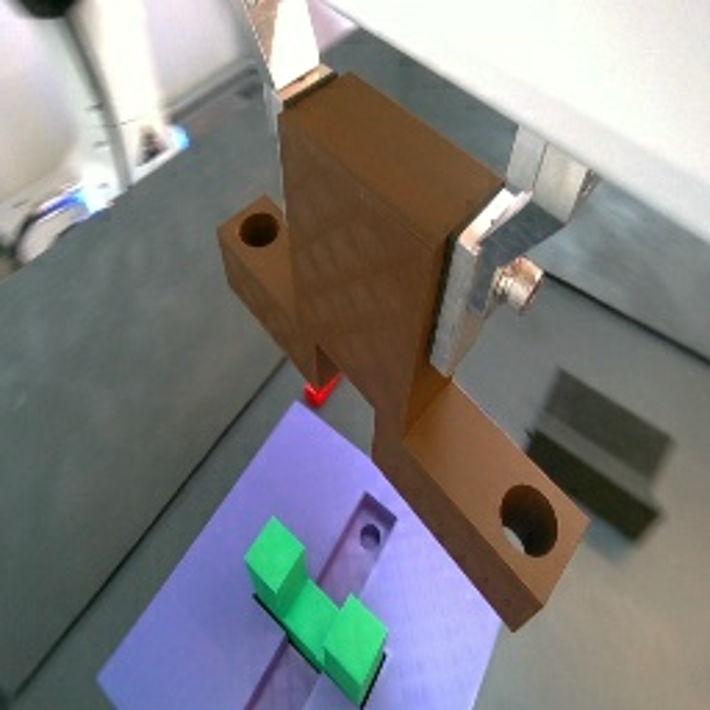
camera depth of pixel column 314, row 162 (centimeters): 13.6
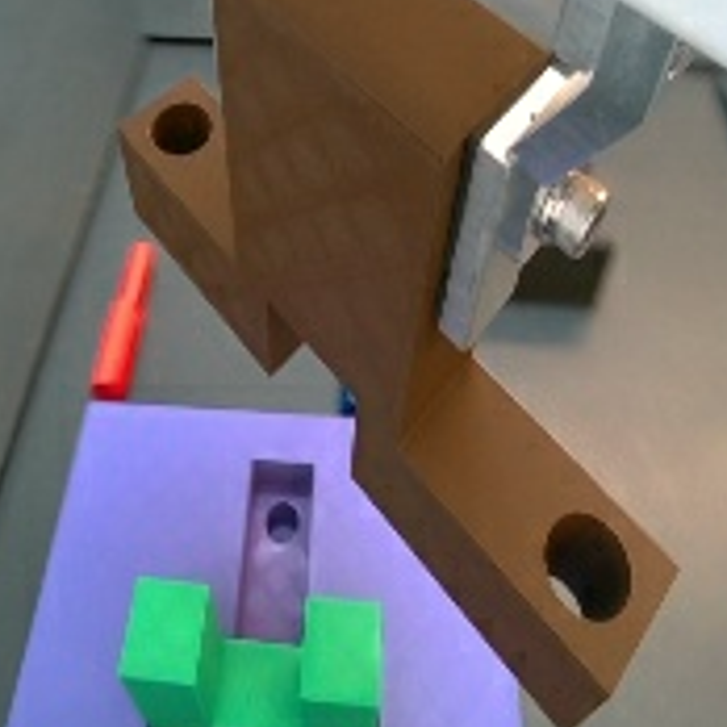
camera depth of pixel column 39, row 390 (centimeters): 43.2
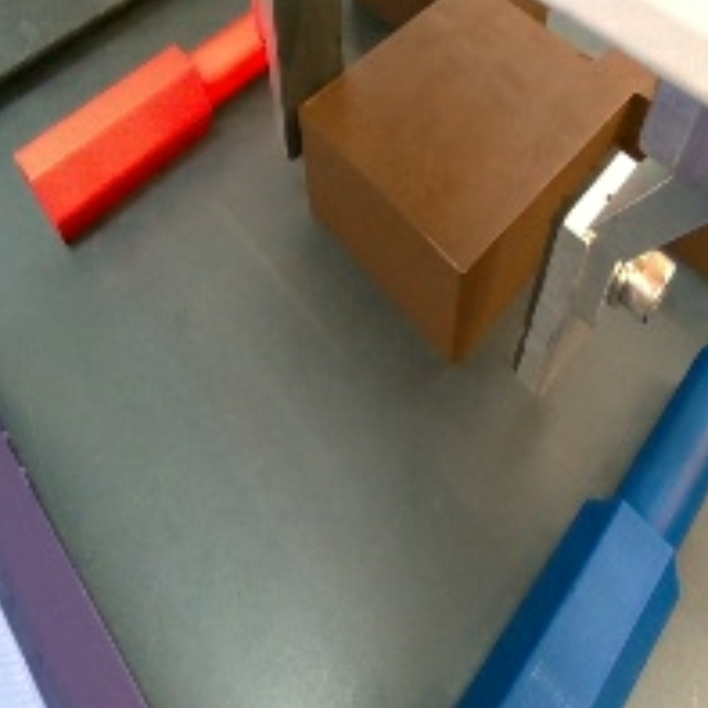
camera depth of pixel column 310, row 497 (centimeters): 13.6
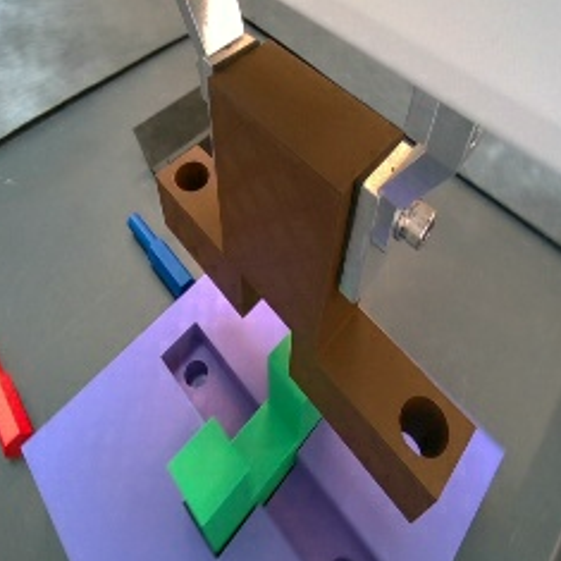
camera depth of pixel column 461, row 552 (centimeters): 27.0
